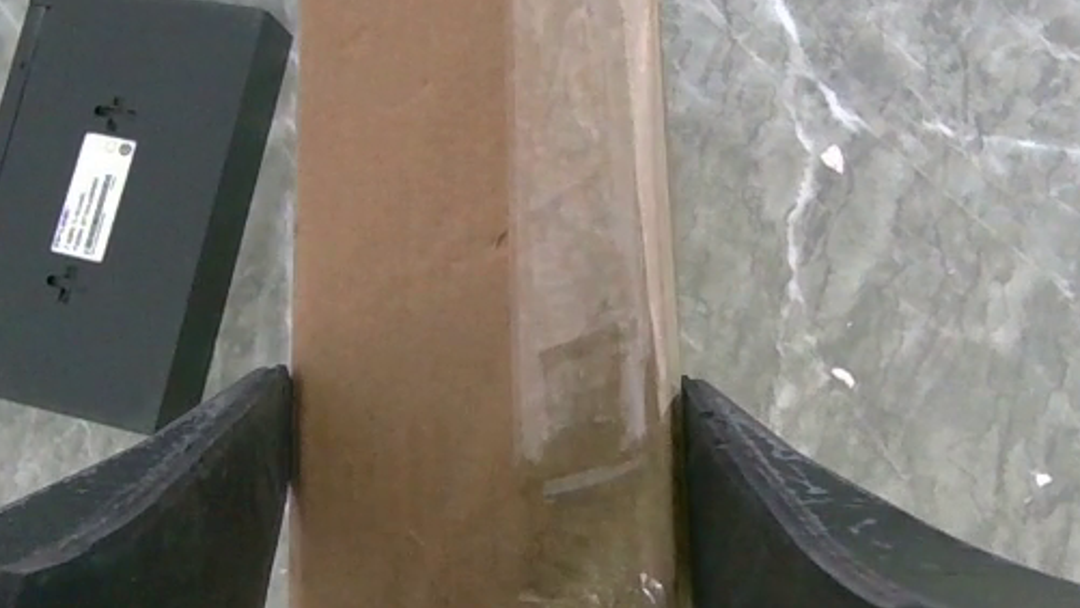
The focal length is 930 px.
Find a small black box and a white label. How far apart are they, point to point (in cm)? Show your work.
Small black box: at (85, 298), depth ≈ 33.2 cm
White label: at (98, 184), depth ≈ 33.9 cm
Gap across the image ≈ 4.2 cm
Depth gap = 33.9 − 33.2 = 0.7 cm
Distance = √(gap across the image² + depth gap²) = √(4.2² + 0.7²) = 4.3 cm
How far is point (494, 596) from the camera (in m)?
0.137
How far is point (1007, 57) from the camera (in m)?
0.316
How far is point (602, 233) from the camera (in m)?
0.137
